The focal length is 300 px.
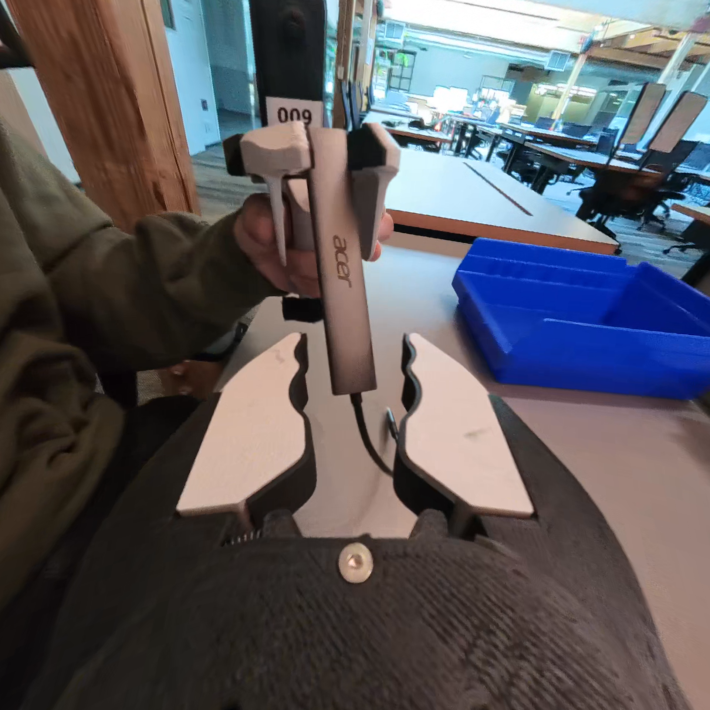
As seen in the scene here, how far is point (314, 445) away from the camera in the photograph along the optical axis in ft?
0.88

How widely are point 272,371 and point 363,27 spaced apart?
262.08 inches

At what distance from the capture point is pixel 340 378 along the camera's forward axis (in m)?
0.13

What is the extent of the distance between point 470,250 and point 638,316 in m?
0.28

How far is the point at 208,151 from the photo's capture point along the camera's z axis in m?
4.28

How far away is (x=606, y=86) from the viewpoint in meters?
4.93

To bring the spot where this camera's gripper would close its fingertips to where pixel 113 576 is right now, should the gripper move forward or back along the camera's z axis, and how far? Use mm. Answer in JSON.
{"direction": "back", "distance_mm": 93}

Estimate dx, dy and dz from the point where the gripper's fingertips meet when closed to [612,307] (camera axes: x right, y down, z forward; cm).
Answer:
(43.6, -7.2, 35.9)

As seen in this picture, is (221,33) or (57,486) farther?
(221,33)

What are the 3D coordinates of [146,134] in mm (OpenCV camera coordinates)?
(-418, -443, 598)

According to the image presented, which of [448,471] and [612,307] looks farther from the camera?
[612,307]

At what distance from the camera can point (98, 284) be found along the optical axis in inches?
11.01

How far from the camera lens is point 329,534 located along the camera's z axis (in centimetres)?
21.5

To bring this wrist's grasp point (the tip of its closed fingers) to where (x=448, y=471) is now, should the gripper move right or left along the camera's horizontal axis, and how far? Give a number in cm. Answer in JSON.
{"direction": "right", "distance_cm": 2.2}

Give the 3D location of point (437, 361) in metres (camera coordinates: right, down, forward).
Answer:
(0.030, 0.002, 0.107)

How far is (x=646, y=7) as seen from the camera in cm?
413.7

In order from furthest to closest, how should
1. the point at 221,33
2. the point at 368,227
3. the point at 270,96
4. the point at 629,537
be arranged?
the point at 221,33
the point at 629,537
the point at 270,96
the point at 368,227

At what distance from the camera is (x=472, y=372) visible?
371 mm

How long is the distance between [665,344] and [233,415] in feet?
1.37

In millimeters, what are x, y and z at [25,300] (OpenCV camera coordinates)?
(-258, -42, 233)

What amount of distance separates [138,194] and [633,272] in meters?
0.97

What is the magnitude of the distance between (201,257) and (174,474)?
24.2 cm

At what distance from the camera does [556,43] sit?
15.940 feet

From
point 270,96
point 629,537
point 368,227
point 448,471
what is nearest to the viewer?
point 448,471

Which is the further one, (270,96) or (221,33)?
(221,33)

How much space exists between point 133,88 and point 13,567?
75.2 centimetres

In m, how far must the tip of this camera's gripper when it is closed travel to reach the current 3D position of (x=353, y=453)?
0.15
